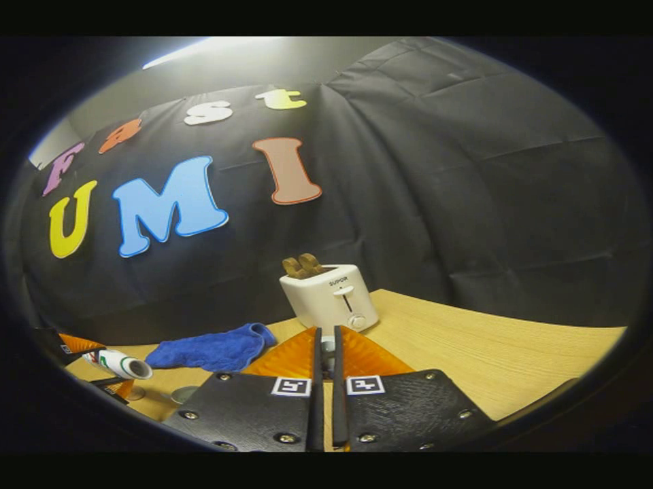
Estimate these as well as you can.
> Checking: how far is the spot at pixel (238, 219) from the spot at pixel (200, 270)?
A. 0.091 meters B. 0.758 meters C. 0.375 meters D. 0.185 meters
D.
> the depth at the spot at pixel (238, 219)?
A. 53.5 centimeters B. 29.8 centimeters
A.
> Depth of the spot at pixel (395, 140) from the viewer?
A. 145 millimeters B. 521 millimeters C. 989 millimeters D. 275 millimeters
B.
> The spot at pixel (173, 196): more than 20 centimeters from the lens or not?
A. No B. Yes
B.
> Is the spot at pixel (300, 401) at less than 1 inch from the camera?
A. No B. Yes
A.
